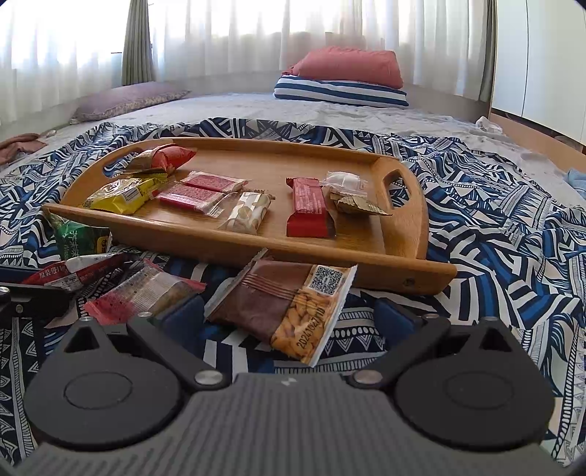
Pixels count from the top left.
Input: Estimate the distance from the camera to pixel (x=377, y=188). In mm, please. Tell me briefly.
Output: Roughly 290 mm from the viewpoint.
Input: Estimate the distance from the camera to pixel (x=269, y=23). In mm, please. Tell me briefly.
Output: Roughly 1285 mm from the viewpoint.
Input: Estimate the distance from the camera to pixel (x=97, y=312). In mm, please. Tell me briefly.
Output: Roughly 111 mm from the viewpoint.
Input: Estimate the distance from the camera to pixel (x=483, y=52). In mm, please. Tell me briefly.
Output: Roughly 1085 mm from the viewpoint.
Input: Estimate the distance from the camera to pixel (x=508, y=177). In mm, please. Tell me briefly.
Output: Roughly 410 mm from the viewpoint.
